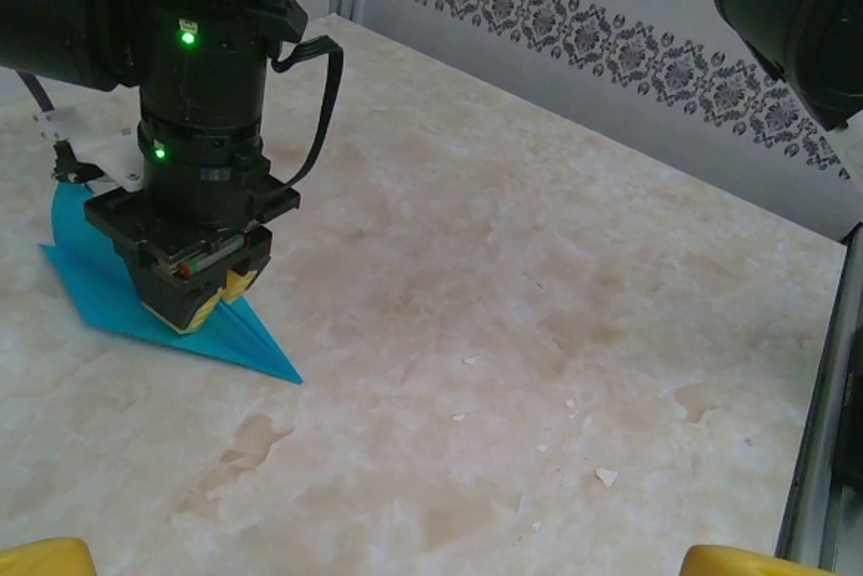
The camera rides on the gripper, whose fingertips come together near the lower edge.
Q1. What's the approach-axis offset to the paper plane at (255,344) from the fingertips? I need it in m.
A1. 0.263 m

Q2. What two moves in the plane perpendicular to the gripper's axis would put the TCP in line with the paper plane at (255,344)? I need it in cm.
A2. 8.2 cm left and 8.0 cm down

